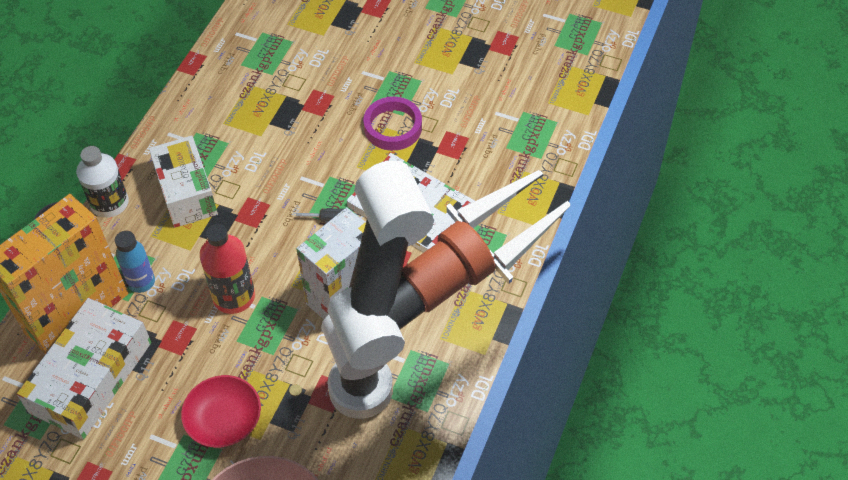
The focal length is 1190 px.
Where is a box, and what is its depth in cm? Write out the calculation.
Pixel: (85, 368)
Opposite edges: (46, 421), (122, 313)
Size in pixels = √((122 − 46)² + (421 − 313)²) = 132 px
Actual size ≈ 18.5 cm
Depth = focal length × actual size ÷ size in pixels = 1190 × 18.5 ÷ 132 = 166.8 cm
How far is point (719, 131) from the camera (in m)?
3.172
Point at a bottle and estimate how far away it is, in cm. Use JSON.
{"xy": [134, 262], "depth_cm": 177.4}
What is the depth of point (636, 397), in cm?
274.0
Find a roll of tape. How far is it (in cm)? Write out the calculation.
Pixel: (390, 140)
Opposite edges: (364, 124), (421, 124)
Size in pixels = 421 − 364 = 57 px
Actual size ≈ 9.5 cm
Depth = focal length × actual size ÷ size in pixels = 1190 × 9.5 ÷ 57 = 198.3 cm
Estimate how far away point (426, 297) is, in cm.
142.8
